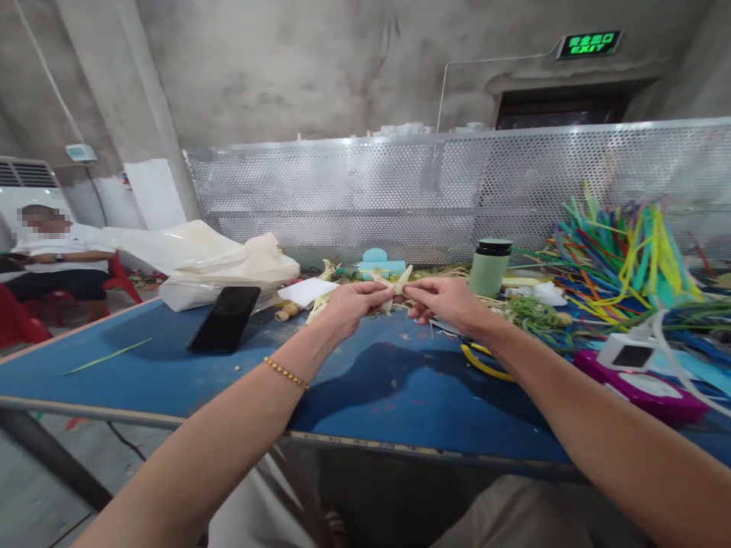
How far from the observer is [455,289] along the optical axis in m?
0.30

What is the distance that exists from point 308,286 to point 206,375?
0.29 m

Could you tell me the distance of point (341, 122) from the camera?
195.2 centimetres

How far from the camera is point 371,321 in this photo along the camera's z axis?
0.47 m

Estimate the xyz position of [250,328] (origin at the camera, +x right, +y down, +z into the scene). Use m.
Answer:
(-0.220, 0.138, 0.435)

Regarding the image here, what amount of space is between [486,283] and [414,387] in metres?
0.37

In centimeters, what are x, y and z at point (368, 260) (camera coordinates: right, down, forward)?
(0.8, -5.6, 75.1)

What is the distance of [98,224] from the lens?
2.73 metres

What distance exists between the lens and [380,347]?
15.15 inches

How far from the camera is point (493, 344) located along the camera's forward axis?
26.0 cm

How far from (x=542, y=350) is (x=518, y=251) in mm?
624

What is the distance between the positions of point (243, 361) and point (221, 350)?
0.169ft

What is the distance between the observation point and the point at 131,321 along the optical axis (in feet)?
1.50

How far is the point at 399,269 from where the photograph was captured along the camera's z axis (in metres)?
0.72

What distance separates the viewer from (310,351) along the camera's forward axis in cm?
26.1

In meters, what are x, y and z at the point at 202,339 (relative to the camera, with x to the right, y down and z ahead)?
(-0.273, 0.145, 0.374)
